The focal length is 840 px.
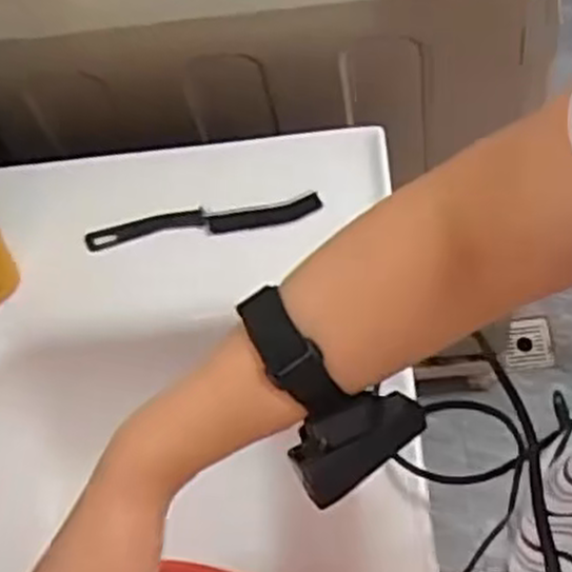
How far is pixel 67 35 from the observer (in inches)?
30.10

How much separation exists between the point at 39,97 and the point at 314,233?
12.40 inches

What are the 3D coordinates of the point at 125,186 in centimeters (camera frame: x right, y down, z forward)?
(-14.5, -9.2, 78.1)

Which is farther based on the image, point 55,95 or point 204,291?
point 55,95

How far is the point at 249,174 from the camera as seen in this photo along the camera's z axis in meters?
0.759

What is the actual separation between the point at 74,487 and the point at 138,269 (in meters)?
0.205

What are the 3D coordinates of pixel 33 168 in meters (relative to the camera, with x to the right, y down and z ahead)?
(-0.231, -0.110, 0.794)

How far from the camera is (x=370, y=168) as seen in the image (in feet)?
2.457

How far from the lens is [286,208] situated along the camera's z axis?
0.744 meters

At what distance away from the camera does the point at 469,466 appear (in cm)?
151.4

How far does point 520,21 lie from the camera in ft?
2.407

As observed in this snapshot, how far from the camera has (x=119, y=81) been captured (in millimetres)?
824

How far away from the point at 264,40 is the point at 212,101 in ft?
0.350

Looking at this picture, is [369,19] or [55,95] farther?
[55,95]

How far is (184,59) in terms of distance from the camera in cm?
79.3

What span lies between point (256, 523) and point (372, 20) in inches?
17.95

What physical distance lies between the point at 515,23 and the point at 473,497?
3.312 ft

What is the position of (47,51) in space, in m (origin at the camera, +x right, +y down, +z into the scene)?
(-0.217, -0.217, 0.783)

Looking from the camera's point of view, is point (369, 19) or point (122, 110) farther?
point (122, 110)

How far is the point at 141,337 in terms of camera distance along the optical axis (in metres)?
0.747

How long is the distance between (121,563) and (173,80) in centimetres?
51.8
